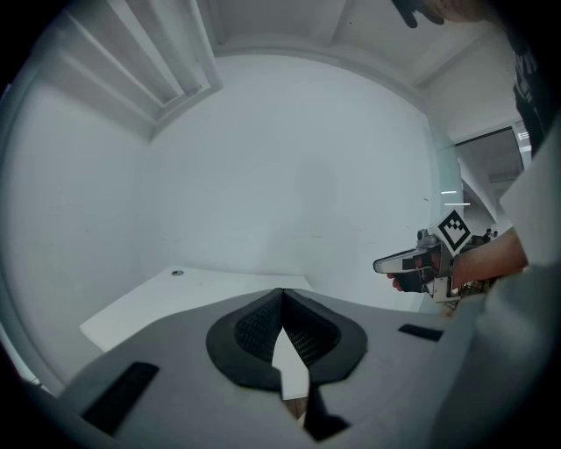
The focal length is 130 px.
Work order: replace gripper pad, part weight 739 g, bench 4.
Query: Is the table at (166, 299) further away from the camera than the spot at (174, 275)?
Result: No
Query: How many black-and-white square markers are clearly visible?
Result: One
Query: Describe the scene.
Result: A fisheye view shows a mostly white room with plain walls and a white surface in the lower left. A dark-edged gripper is at the bottom centre. On the right, a person's arm reaches in beside a handheld device with a black-and-white square marker.
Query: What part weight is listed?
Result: 739 g
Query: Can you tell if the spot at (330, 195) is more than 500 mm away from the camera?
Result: Yes
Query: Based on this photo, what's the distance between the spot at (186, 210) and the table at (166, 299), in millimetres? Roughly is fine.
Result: 523 mm
